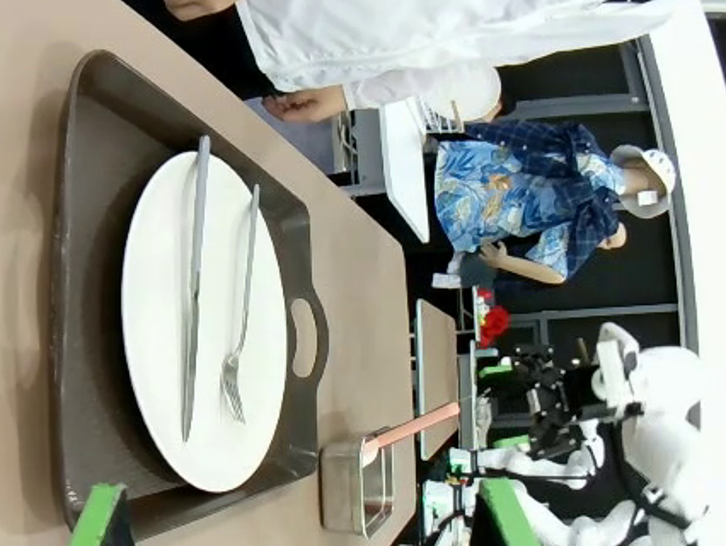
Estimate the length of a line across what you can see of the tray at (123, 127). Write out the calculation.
Physical size ~ 28.5 cm
Edge pixels: (190, 113), (190, 521)
Size in pixels = 521 - 113 = 408 px
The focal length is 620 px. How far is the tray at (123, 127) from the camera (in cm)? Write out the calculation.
Distance from the camera = focal length * physical size / size in pixels = 620 * 28.5 / 408 = 43.3 cm
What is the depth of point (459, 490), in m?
2.22
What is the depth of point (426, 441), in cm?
218.5
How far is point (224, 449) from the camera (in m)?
0.47
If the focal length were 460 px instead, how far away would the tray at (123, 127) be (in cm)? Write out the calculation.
Distance from the camera = focal length * physical size / size in pixels = 460 * 28.5 / 408 = 32.1 cm
